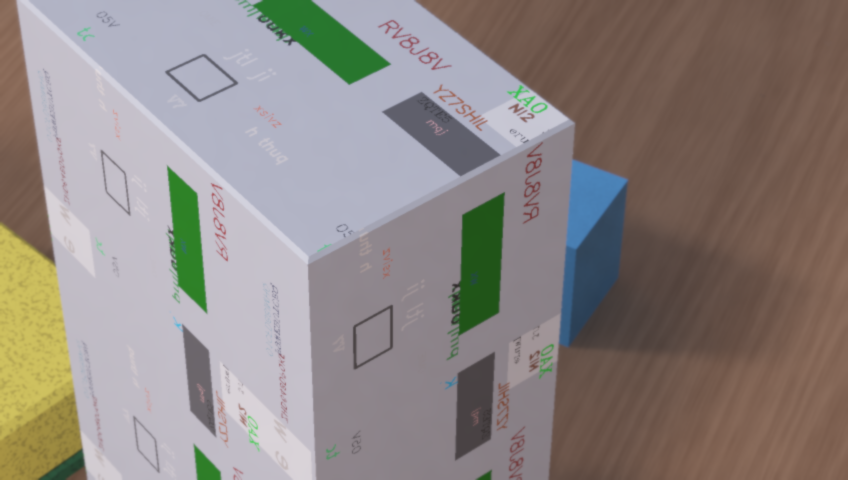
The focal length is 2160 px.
Pixel column 154, row 391 is how far from the camera? Round it. Answer in a sentence.
=> The camera sees pixel column 154, row 391 at a depth of 45 cm.
Depth of pixel column 666, row 229 from the viewer? Round it. Answer in a sentence.
=> The z-distance from the camera to pixel column 666, row 229 is 63 cm.
Which one is more distant from the lens: pixel column 56, row 309 or pixel column 399, row 110? Answer in a sentence.
=> Given pixel column 56, row 309 and pixel column 399, row 110, the farther one from the lens is pixel column 56, row 309.
Give me the range from the camera to pixel column 348, row 398. Round it. Answer in a sentence.
=> Seen from the camera, pixel column 348, row 398 lies at a depth of 39 cm.
I'm checking: pixel column 163, row 282 further than 20 cm from the camera?
=> yep
Where along the depth axis is pixel column 278, row 432, counting from the camera? Round it. Answer in a sentence.
=> The distance between the lens and pixel column 278, row 432 is 41 cm.
How far is pixel column 56, row 309 located from pixel column 163, row 282? Round it. Answer in a sentence.
=> In the real scene, pixel column 56, row 309 and pixel column 163, row 282 are separated by 14 cm, point to point.
